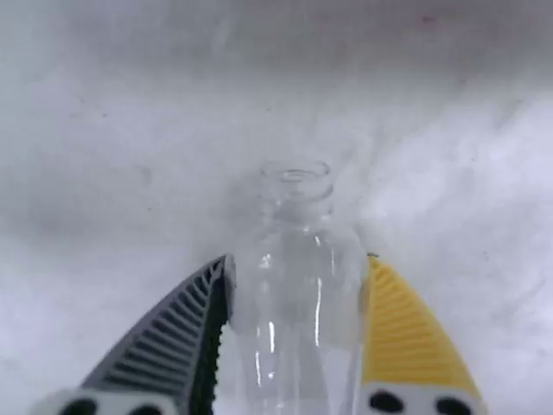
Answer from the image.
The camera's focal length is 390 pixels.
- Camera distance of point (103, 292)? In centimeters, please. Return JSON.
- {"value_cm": 14.1}
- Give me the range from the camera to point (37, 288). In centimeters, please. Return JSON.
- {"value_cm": 14.1}
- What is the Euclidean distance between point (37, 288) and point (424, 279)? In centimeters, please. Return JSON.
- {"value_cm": 13.7}
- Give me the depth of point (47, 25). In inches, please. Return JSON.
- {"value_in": 4.2}
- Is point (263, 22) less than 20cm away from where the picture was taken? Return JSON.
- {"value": true}
